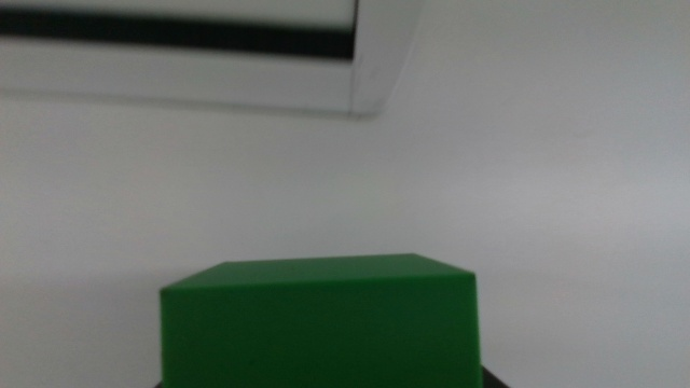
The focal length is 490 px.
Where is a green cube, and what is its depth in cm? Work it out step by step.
Position in the image: (362, 321)
Edges: (162, 321), (477, 321)
Apparent size = 477 - 162 = 315 px
Actual size ≈ 6.9 cm
Depth = focal length * actual size / apparent size = 490 * 6.9 / 315 = 10.7 cm
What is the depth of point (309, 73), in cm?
17.1
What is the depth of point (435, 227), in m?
0.170
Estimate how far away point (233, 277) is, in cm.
11.4
